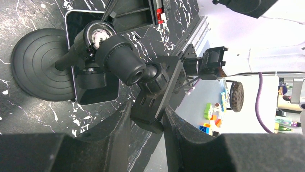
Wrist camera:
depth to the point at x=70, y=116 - 11 inches
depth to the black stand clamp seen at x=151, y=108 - 5 inches
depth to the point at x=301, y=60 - 13 inches
